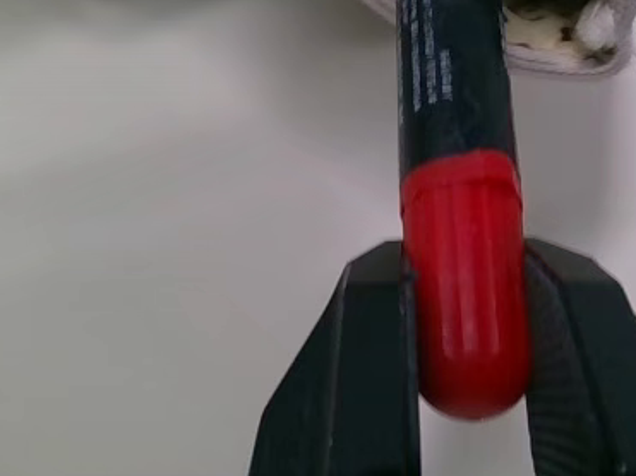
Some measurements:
[request] How far away from the viewer does the point at (436,101) sit (centimetres)? Round it.
[reply] 10 centimetres
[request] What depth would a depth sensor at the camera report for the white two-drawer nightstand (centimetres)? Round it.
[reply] This photo doesn't show any white two-drawer nightstand.
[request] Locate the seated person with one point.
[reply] I don't see the seated person anywhere in the frame.
[request] Of the point at (564,31) and the red marker, which has the smaller depth?
[reply] The red marker
[request] What distance is the point at (379,435) from the camera at (centimetres)? Round it.
[reply] 6 centimetres
